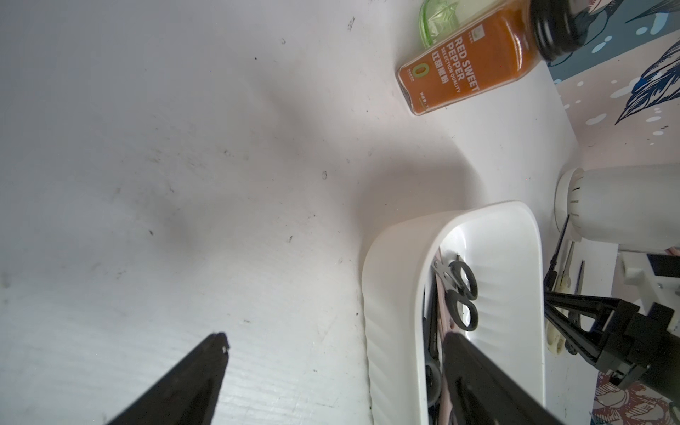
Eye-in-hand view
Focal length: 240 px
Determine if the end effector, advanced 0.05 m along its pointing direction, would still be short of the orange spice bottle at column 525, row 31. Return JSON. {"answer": true}
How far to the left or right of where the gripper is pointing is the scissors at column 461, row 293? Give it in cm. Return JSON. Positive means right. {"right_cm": 12.1}
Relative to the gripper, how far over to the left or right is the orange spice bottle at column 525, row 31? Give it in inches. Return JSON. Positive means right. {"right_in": 4.2}
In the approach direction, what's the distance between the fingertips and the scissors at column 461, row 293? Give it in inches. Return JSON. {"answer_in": 4.2}
